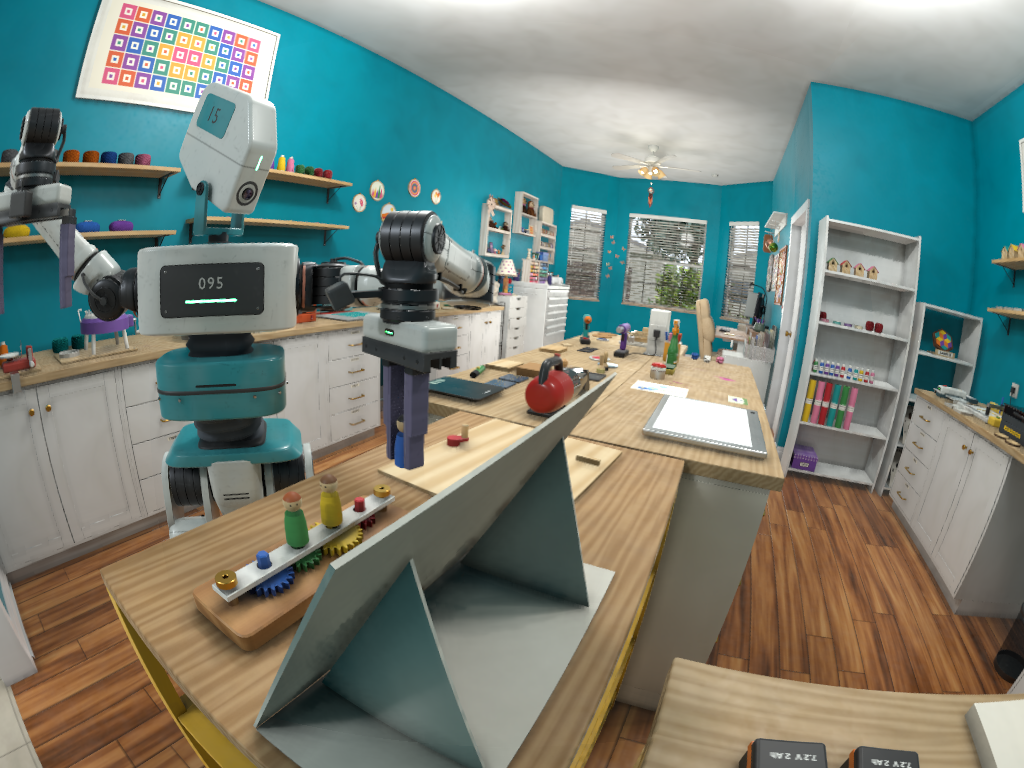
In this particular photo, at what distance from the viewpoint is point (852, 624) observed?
141.2cm

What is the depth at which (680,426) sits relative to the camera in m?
1.131

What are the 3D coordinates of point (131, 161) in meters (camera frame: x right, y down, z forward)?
(-1.898, -1.110, 1.560)

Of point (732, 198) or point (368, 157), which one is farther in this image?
point (732, 198)

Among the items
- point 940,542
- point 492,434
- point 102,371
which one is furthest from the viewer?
point 940,542

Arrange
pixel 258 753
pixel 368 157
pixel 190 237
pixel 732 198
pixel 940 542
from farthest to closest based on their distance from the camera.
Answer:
1. pixel 732 198
2. pixel 368 157
3. pixel 190 237
4. pixel 940 542
5. pixel 258 753

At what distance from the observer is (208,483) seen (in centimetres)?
88.7

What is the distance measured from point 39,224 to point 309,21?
9.891 ft

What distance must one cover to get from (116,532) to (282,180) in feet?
7.779

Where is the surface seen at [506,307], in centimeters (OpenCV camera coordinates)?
(-6.3, -88.1, 527.3)

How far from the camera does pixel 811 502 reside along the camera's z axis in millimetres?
2554

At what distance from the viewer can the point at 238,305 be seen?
28.53 inches

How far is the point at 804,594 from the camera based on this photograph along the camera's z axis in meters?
1.660

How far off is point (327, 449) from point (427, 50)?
318.3 cm

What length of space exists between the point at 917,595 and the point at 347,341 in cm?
356.8

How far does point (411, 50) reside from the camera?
3.019m

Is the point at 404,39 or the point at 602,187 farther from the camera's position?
the point at 602,187

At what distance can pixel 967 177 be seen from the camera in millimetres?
2058

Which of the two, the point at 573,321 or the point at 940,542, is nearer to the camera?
the point at 940,542

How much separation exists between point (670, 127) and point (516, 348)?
126.59 inches

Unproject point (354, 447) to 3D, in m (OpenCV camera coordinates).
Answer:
(-1.074, 0.433, 3.007)

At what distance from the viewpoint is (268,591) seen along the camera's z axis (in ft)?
1.371

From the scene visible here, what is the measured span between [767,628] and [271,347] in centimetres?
195.6
